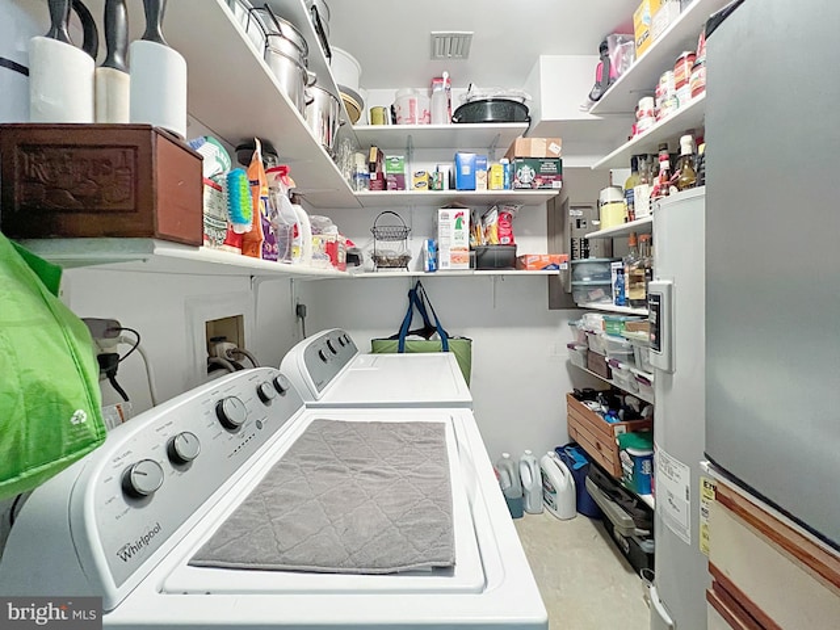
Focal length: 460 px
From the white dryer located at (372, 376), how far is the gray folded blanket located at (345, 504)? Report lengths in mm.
844
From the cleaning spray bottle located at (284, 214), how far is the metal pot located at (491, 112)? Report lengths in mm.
1340
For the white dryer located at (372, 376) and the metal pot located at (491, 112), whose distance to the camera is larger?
metal pot
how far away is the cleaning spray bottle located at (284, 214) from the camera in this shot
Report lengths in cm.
117.7
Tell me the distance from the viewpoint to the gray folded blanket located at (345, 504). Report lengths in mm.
807
